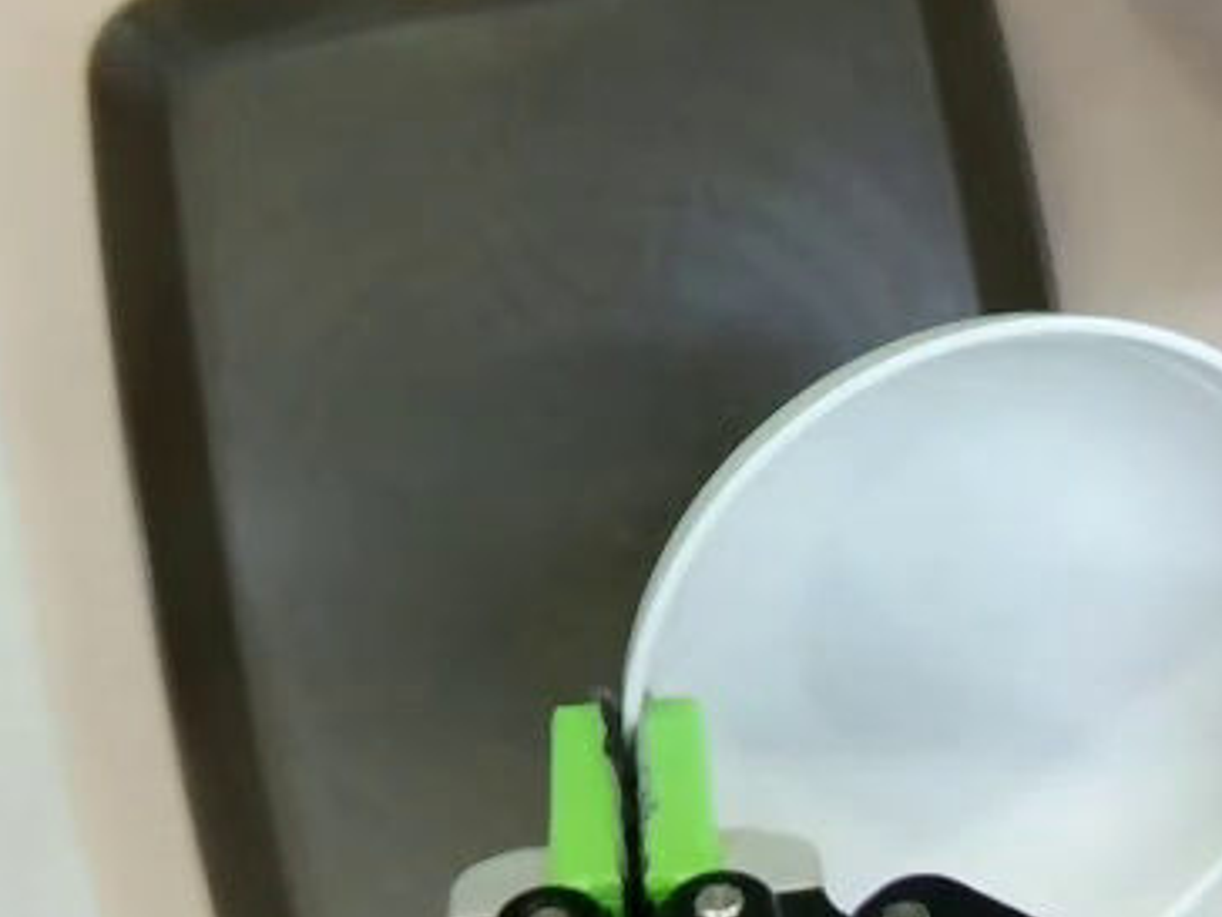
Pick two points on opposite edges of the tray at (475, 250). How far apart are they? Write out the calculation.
Real size ≈ 28.6 cm
Edges: (133, 466), (1050, 273)
Apparent size = sqrt((1050 - 133)^2 + (466 - 273)^2) = 937 px
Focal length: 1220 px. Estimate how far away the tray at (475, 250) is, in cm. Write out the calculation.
Depth = focal length * real size / apparent size = 1220 * 28.6 / 937 = 37.2 cm
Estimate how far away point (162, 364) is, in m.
0.38
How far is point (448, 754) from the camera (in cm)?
36.7
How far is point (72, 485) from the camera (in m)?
0.39
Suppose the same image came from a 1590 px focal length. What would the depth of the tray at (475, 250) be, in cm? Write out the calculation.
Depth = focal length * real size / apparent size = 1590 * 28.6 / 937 = 48.5 cm
